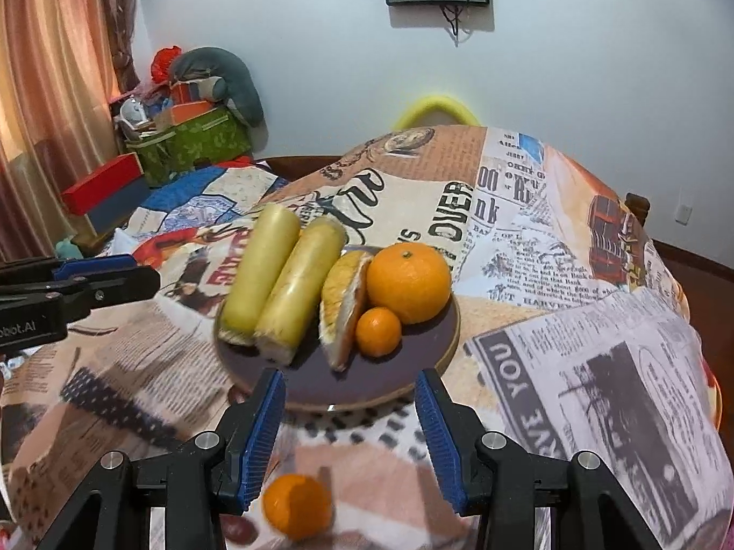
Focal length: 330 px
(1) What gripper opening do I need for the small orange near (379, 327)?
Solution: 3 centimetres
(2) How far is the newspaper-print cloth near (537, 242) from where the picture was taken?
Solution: 35 centimetres
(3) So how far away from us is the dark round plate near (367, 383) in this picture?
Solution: 21 centimetres
